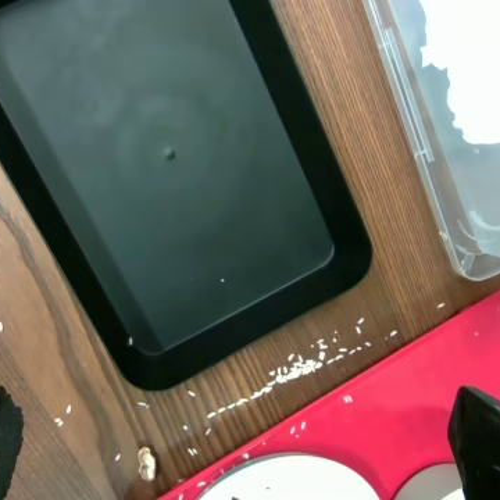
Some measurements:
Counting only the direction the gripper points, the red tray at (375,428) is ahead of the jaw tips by 20.0 cm.
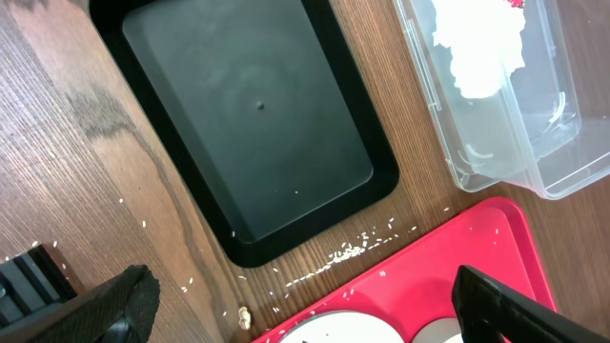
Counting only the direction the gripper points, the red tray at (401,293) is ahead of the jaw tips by 20.0 cm.
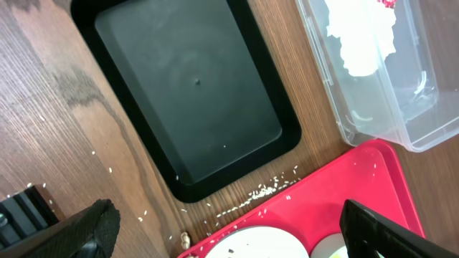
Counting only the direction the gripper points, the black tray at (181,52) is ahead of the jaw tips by 24.7 cm.
